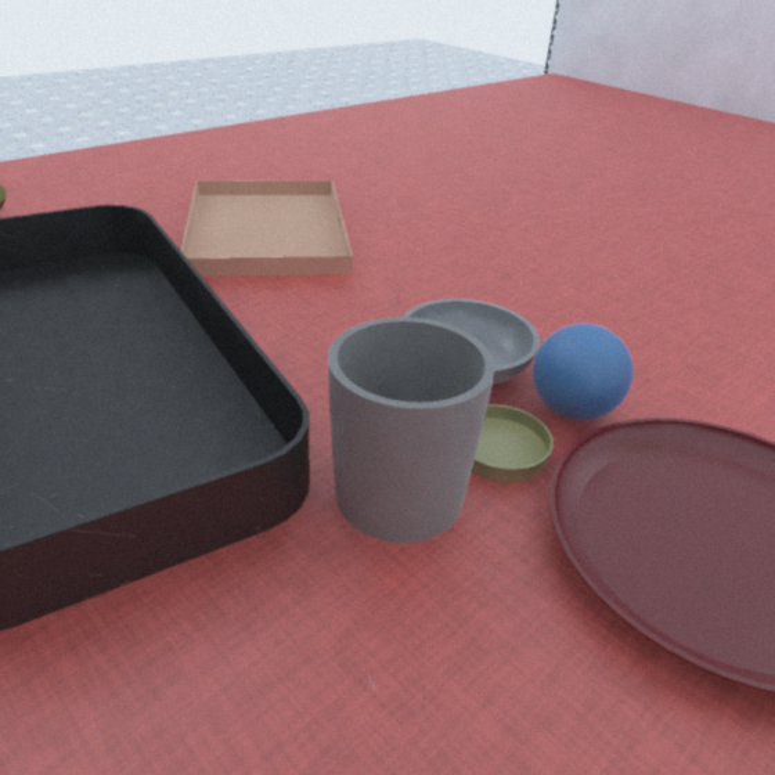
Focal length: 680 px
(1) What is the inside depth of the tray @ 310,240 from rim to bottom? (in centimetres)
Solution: 1.4 cm.
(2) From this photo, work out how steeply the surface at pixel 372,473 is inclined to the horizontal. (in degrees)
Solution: 87°.
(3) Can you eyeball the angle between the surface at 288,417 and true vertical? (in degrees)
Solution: 0°.
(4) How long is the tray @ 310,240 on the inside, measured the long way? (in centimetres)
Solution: 17.7 cm.
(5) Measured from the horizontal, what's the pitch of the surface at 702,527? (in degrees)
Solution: 0°.
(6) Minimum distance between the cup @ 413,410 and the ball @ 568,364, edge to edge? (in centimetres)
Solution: 7.0 cm.
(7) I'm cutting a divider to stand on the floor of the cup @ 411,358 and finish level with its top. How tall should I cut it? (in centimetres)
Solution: 7.7 cm.
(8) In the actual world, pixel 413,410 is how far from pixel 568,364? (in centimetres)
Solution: 13.9 cm.
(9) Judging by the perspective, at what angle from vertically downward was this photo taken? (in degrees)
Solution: 55°.
